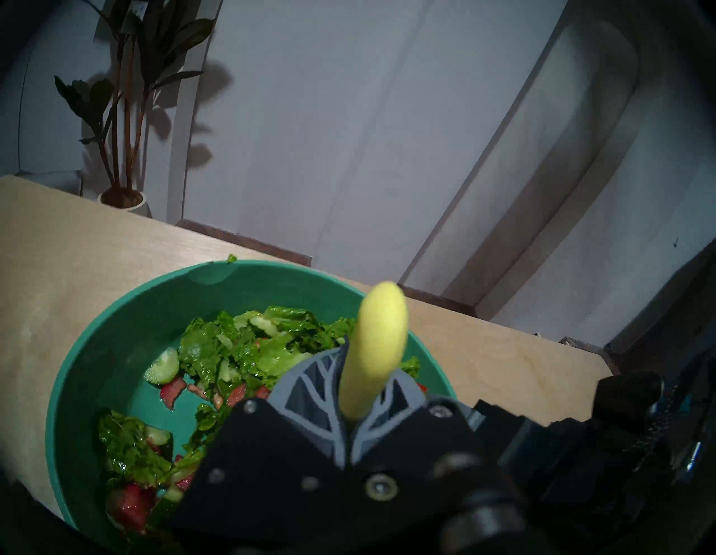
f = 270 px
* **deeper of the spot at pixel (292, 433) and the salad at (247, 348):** The salad at (247, 348)
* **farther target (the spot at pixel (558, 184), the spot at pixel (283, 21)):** The spot at pixel (558, 184)
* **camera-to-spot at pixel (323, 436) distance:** 7.2 cm
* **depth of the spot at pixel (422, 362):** 21.0 cm
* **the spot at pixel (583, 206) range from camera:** 138.2 cm
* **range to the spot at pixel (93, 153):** 102.5 cm
